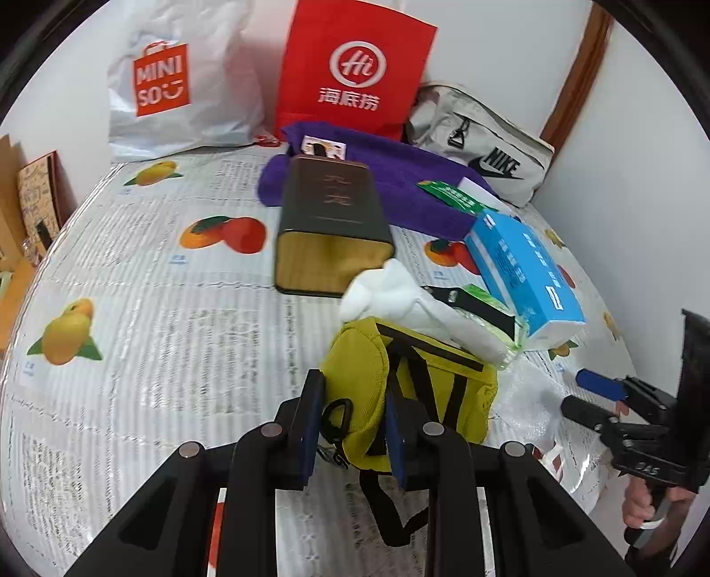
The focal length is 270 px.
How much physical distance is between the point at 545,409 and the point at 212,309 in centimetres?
29.8

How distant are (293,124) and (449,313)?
0.35 metres

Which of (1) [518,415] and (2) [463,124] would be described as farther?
(2) [463,124]

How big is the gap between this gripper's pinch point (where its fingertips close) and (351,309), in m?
0.07

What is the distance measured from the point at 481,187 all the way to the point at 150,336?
17.86 inches

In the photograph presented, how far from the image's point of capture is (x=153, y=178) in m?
0.25

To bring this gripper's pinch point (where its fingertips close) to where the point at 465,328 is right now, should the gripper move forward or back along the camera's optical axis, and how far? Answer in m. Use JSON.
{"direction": "forward", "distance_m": 0.039}

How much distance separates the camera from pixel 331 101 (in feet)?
1.12

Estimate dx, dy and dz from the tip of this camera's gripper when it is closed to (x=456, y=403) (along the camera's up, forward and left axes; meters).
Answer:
(-0.016, 0.001, -0.057)

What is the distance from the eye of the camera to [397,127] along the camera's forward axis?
400 mm

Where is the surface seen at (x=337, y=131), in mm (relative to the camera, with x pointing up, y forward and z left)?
(287, 374, 22)

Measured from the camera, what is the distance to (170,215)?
223 mm

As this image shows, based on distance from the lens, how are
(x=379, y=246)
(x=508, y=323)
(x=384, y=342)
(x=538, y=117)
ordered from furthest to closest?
(x=538, y=117) → (x=508, y=323) → (x=379, y=246) → (x=384, y=342)

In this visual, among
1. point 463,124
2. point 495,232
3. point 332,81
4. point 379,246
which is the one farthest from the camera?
point 463,124

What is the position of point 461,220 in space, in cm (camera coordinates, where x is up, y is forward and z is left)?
(10.4, 29.2, -13.1)

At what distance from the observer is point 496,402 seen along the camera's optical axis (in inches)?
7.42

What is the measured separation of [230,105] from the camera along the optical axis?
0.862ft

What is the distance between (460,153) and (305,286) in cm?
41.5

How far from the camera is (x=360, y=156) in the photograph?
1.272 ft

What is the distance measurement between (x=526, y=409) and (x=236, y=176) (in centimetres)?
39.7

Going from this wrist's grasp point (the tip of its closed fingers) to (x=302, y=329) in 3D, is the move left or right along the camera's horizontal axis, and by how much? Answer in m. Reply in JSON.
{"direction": "left", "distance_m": 0.033}

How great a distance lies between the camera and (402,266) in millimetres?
180

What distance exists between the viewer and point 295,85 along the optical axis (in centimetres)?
30.9

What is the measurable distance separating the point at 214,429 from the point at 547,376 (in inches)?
11.48

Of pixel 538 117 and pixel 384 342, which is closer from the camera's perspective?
pixel 384 342

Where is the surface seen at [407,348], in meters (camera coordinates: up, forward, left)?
(-0.019, 0.131, -0.028)
